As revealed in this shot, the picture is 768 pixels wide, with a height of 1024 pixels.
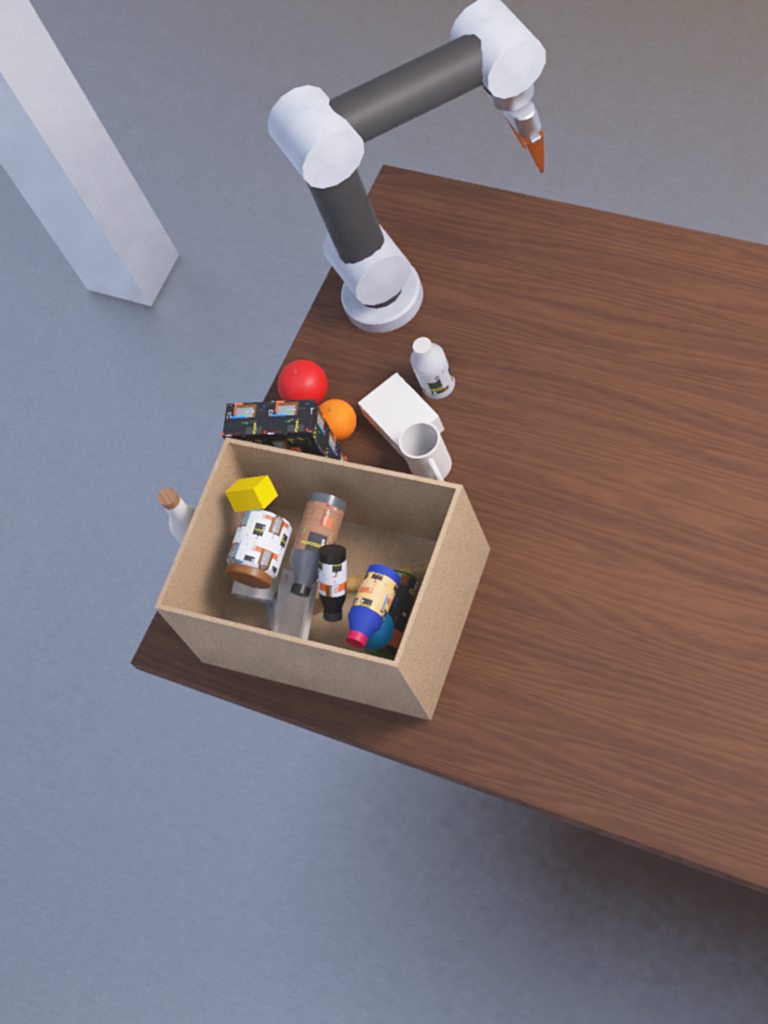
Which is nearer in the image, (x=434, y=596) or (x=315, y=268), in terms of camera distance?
(x=434, y=596)

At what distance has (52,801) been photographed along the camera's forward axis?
3.75 meters

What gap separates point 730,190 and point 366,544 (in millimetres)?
1625

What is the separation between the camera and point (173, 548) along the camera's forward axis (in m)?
3.97

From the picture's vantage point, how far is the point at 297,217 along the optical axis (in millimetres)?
4314

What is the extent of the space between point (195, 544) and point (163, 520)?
1288 mm

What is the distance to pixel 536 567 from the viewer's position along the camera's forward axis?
2.79 metres

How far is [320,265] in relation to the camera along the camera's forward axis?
4.23 meters

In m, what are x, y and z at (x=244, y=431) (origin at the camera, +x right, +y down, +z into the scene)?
(-0.220, -0.127, 2.788)

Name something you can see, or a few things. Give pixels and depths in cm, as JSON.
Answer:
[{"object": "bottle", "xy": [432, 369], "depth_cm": 290.1}]

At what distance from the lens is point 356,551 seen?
113.37 inches

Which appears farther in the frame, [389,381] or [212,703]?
[212,703]

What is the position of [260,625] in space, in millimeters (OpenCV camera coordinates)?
(-200, 184, 2860)

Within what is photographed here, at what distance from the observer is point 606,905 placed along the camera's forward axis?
11.046 ft

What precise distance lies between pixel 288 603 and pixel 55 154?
145.6cm

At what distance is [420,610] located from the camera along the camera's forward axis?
257.2 cm

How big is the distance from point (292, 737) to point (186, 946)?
0.47 meters

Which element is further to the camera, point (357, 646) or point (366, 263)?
point (366, 263)
